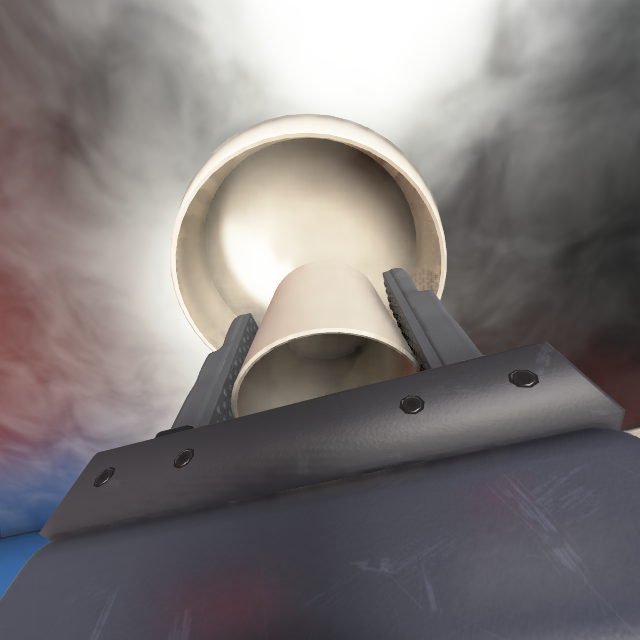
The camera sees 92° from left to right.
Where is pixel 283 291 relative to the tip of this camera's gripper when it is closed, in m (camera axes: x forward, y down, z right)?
(-0.021, -0.007, -0.016)

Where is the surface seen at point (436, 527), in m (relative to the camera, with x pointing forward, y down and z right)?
(0.041, 0.028, 0.016)

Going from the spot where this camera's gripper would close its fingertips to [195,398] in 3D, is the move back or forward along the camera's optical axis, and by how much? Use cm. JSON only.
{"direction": "back", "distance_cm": 5.0}

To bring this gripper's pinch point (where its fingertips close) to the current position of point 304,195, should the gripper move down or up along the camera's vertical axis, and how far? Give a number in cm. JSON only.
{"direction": "up", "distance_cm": 7.2}

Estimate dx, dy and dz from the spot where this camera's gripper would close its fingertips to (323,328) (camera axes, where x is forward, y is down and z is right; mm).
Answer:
(-66, 8, 1)

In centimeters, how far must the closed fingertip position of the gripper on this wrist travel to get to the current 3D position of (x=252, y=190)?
9.0

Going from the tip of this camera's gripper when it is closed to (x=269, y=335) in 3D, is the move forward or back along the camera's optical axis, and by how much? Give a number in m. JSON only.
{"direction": "back", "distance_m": 0.056}

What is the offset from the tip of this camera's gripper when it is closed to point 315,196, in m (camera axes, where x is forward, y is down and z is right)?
(0.033, -0.071, -0.003)

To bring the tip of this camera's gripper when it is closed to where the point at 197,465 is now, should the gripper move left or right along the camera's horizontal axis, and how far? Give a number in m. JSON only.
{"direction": "left", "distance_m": 0.026}

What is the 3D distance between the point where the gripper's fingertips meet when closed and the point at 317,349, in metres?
0.030

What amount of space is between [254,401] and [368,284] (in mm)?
73

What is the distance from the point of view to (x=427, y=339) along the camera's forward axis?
9.5 centimetres

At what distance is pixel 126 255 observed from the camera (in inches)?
8.26

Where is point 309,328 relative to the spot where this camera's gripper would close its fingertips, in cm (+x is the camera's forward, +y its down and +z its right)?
(-6.4, 0.8, -0.3)

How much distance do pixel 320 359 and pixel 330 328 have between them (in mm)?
91

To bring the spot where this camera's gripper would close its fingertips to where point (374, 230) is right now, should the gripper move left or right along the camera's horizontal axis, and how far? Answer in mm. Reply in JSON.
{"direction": "right", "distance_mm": 36}

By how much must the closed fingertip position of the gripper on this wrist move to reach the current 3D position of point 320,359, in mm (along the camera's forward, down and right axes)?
(23, 29, 0)

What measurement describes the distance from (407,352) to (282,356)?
0.084 meters

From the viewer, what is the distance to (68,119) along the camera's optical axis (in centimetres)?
17.0

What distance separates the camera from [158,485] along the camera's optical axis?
6.3cm
